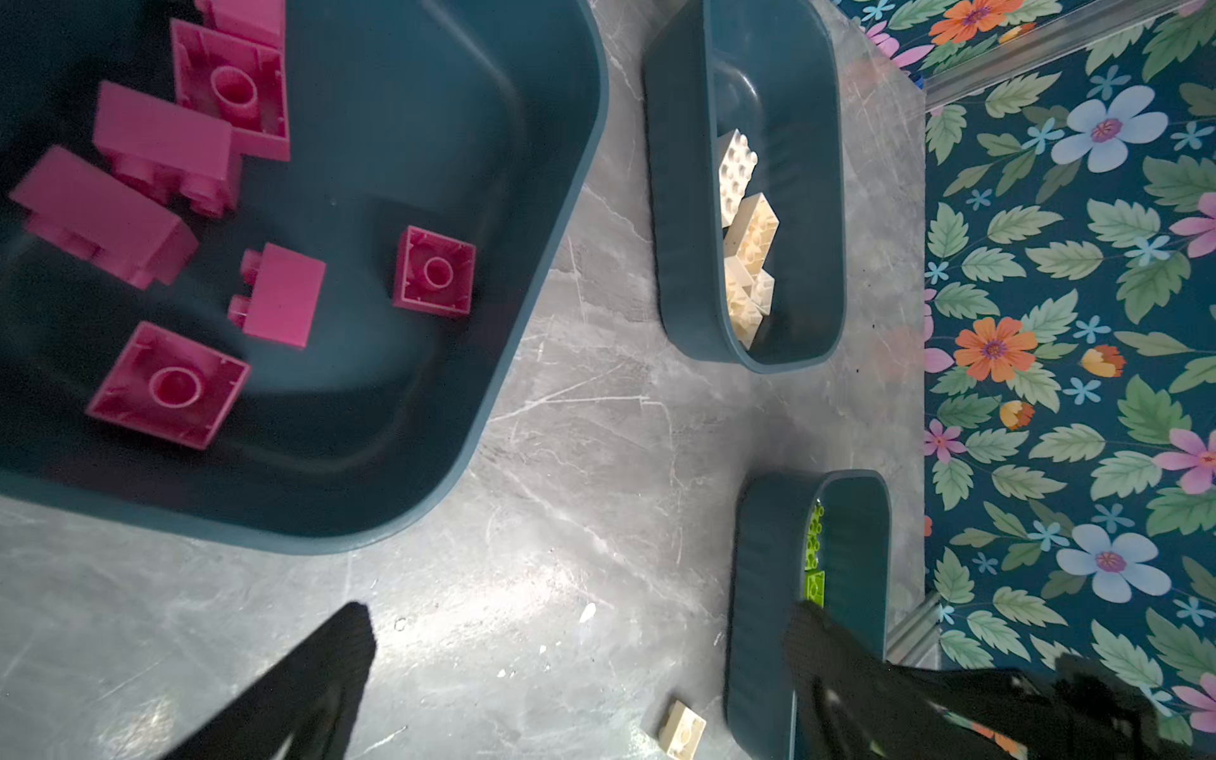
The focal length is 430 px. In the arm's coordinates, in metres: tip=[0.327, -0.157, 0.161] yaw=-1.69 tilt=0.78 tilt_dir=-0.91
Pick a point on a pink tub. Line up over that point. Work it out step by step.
Pink tub: at (394, 132)
Spot straight below the gripper: (412, 507)
Gap right in the picture: about -0.014 m
Gap up in the picture: about 0.171 m
Picture right, in the arm's axes = (cos(yaw), sin(yaw)) = (cos(-1.69), sin(-1.69)) = (-0.119, -0.993)
Picture up, in the arm's axes = (-sin(yaw), cos(yaw)) = (0.993, -0.119)
Move = gap right * picture right + gap up * picture up = -0.014 * (-0.119, -0.993) + 0.171 * (0.993, -0.119) = (0.171, -0.006) m
New position = tip + move = (0.327, -0.157) + (0.171, -0.006) = (0.498, -0.163) m
Distance to move = sqrt(0.171^2 + (-0.006)^2) = 0.171 m
Lined up before moving (within 0.02 m)? 0.171 >= 0.02, so no
